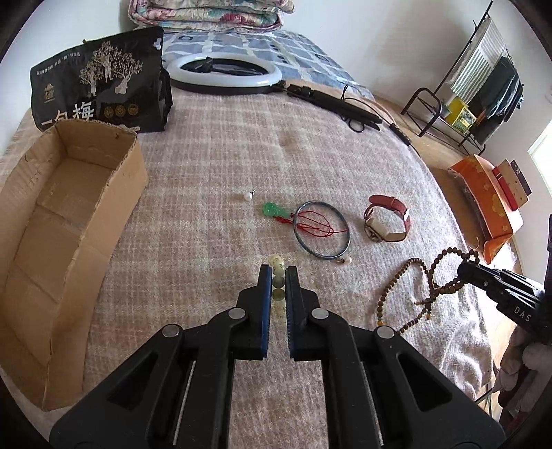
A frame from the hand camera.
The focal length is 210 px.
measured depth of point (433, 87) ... 1440 millimetres
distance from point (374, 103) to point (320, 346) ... 653 millimetres
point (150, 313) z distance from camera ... 141 millimetres
